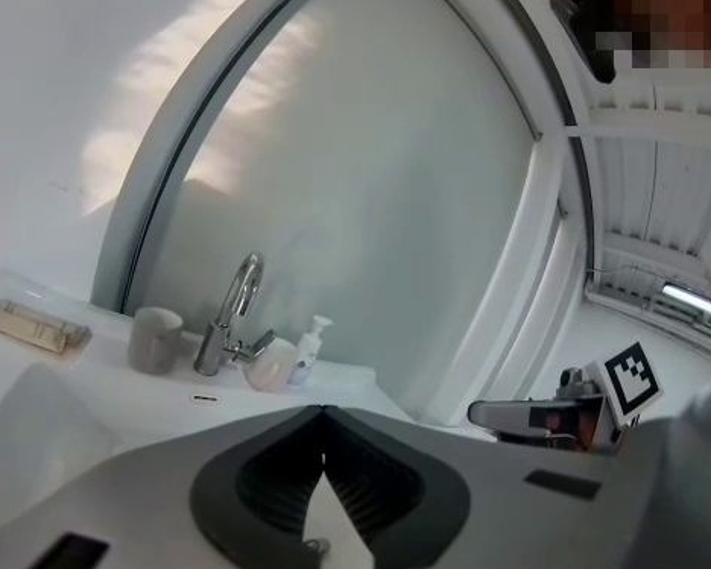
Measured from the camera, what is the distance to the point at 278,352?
0.408 metres

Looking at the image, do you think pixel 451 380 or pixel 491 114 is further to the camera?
pixel 451 380

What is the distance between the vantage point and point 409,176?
0.774 metres

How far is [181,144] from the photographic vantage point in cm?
39.4

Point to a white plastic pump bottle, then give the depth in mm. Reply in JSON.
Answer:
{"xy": [310, 349], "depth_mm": 484}

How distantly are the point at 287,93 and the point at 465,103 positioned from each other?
822 millimetres

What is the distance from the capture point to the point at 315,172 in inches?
23.33

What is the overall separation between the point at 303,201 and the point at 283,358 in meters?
0.417

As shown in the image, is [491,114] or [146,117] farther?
[491,114]

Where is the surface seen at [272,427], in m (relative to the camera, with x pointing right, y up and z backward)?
(-0.031, -0.057, -0.077)

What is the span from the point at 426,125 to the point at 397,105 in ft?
0.482

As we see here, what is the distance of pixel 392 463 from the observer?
0.209ft

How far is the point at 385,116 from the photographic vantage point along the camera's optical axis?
66.5 centimetres

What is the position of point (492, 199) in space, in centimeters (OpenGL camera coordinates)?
(73.1, 44.7, -111.9)

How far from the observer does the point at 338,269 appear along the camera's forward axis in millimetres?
706

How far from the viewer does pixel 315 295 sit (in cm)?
68.3

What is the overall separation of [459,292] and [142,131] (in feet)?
4.186

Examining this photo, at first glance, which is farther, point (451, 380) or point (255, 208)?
point (451, 380)
